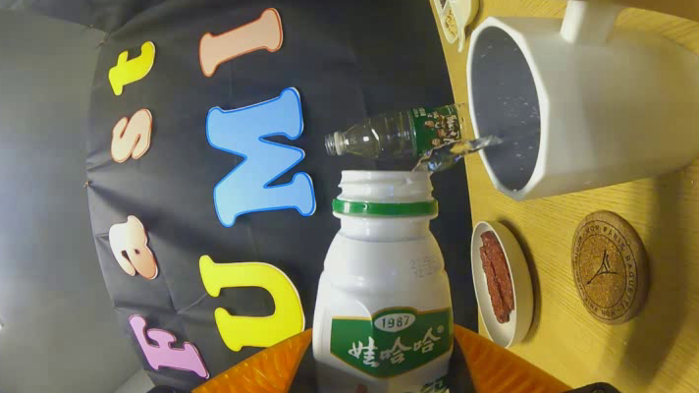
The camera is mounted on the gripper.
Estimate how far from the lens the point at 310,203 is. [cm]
roughly 73.3 cm
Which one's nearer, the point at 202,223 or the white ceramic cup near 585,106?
the white ceramic cup near 585,106
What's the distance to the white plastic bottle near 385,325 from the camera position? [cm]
roughly 9.4 cm
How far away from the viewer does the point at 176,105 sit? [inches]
roughly 30.4 in
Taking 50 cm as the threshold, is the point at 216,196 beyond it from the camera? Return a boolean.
true
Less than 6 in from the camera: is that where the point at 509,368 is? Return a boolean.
true
